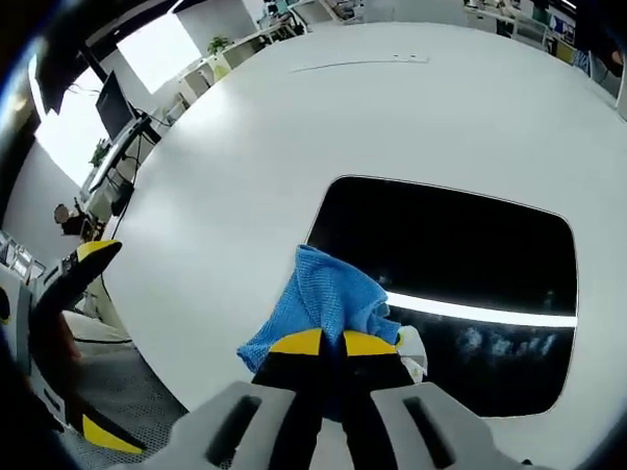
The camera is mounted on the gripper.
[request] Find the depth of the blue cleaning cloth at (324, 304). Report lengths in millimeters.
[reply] ~111 millimeters.
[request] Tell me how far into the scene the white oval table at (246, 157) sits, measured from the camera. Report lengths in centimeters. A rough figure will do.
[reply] ~27 centimeters.
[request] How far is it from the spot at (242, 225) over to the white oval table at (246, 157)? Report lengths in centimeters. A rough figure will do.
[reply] ~11 centimeters.
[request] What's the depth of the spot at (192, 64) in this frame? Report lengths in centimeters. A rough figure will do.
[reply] ~306 centimeters.
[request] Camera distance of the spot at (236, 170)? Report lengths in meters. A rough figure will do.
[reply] ~0.26 meters.
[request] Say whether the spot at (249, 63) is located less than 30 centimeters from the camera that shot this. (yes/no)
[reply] No.
